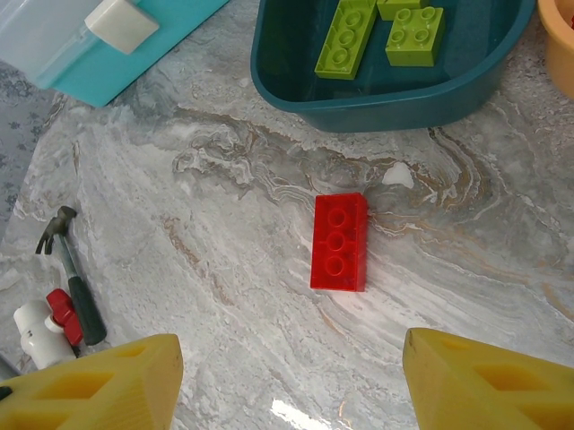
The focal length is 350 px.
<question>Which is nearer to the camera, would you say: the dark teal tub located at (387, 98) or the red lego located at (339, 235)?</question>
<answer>The dark teal tub is closest.</answer>
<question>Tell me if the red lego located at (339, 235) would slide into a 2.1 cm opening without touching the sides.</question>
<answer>no</answer>
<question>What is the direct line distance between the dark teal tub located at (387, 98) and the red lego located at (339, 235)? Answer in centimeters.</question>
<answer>Best guess: 9.0 cm.</answer>
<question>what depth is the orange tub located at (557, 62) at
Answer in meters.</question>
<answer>I'd say 0.177 m.</answer>
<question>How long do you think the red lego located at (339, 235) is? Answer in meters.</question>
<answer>0.063 m or so.</answer>
